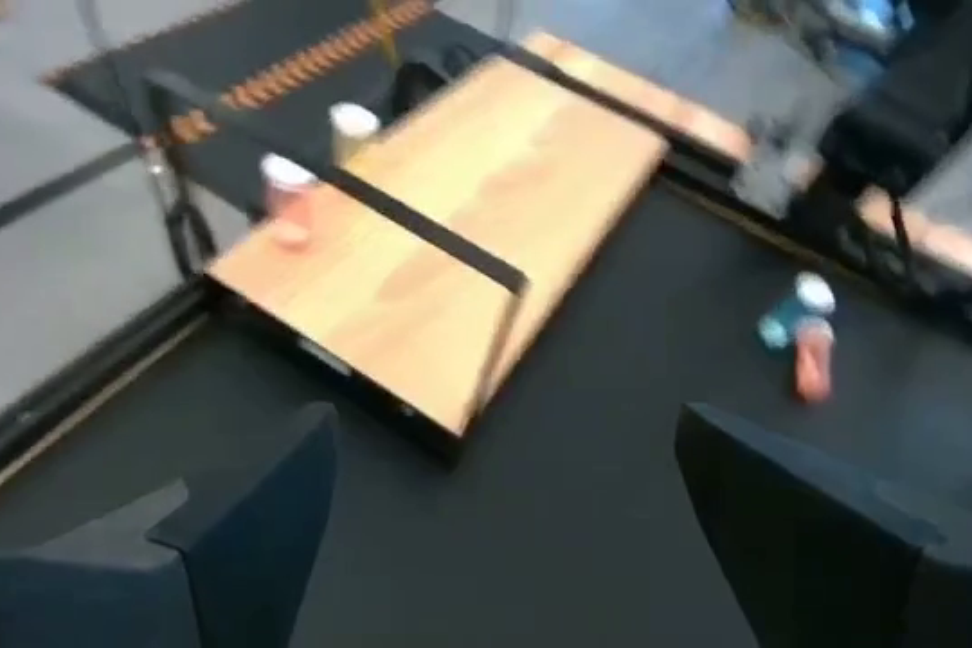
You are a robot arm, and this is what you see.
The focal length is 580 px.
Query: For someone opposite the camera, to bring the blue medicine bottle located at (810, 303) closer to the white cap located at (353, 119), should I say move it to your left or right?
Result: Right.
Query: If you slide a card upward over the picture from the bottom, which of the blue medicine bottle located at (810, 303) or the white cap located at (353, 119) disappears later?
Result: The white cap.
Query: Moving from the blue medicine bottle located at (810, 303) to the white cap located at (353, 119), does the horizontal pixel coordinate increase?
Result: No.
